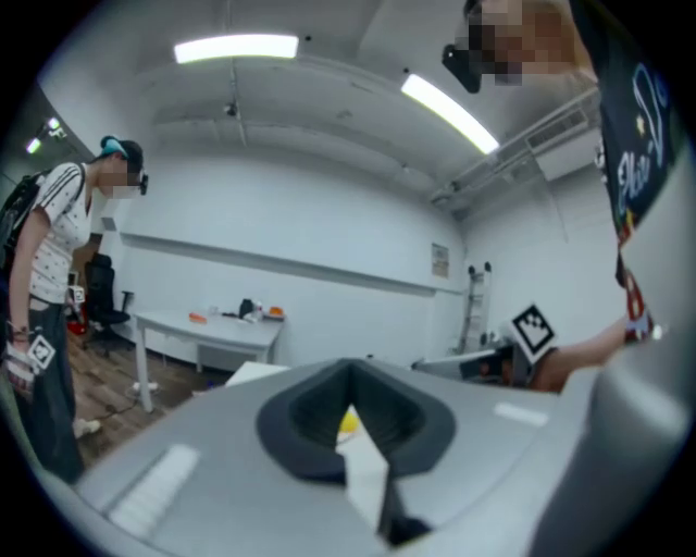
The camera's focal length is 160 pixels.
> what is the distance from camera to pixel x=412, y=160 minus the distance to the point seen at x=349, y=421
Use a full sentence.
From the viewpoint, pixel x=412, y=160 is farther than the point seen at x=349, y=421 by approximately 1.73 metres.
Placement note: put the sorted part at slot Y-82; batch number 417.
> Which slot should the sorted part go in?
The sorted part should go in slot Y-82.
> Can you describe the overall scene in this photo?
This is a wide, fisheye view of a white-walled room with long ceiling lights. Two people wearing head-mounted gear stand on either side of a grey surface, with the camera's dark gripper in the foreground. Furniture and other equipment can be seen further back.
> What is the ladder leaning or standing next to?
The wall at the back right
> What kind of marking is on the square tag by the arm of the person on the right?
A black and white coded pattern
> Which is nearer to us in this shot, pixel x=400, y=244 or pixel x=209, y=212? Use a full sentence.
Checking pixel x=400, y=244 against pixel x=209, y=212, the one with less depth is pixel x=209, y=212.
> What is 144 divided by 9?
16
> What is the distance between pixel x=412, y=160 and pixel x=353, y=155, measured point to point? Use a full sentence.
The Euclidean distance from pixel x=412, y=160 to pixel x=353, y=155 measures 0.86 metres.
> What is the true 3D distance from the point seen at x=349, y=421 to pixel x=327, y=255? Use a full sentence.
The point seen at x=349, y=421 and pixel x=327, y=255 sit about 1.77 metres from each other.
